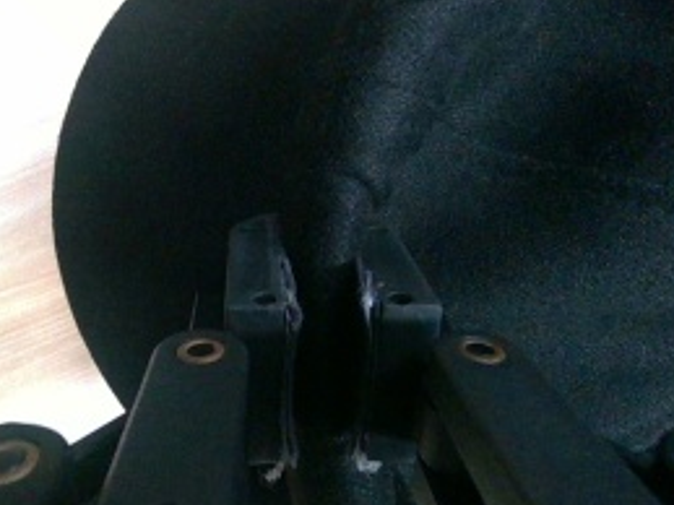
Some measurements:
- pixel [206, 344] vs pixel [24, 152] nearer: pixel [206, 344]
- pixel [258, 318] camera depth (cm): 8.0
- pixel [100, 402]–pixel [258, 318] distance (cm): 26.5
